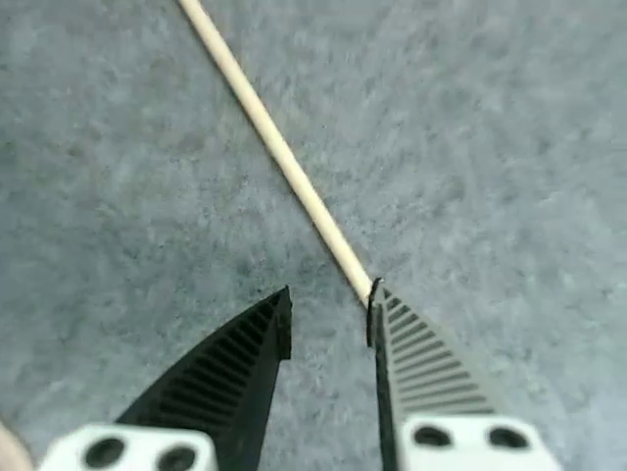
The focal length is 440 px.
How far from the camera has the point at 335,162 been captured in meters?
0.15

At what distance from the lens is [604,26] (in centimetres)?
15.4

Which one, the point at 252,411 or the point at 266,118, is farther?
the point at 266,118

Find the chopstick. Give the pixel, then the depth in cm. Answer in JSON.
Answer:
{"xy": [274, 143], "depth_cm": 14.5}

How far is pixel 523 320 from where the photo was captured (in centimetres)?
14.4

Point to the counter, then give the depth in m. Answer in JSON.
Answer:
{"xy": [491, 147], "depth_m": 0.149}

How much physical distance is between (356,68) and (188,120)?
5.8cm

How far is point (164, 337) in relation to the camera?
0.14 m

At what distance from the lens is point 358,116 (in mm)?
147

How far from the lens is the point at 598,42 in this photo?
153 mm

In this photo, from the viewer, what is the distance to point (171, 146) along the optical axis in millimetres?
143

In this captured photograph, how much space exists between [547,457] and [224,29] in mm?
144

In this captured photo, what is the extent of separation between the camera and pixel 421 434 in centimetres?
7.6

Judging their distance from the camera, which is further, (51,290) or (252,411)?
(51,290)

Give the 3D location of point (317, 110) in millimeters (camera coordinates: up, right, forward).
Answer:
(42, 2, 147)

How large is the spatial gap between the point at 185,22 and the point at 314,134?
2.20 inches

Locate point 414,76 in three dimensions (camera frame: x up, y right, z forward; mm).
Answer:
(54, 35, 149)

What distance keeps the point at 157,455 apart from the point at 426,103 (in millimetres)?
128
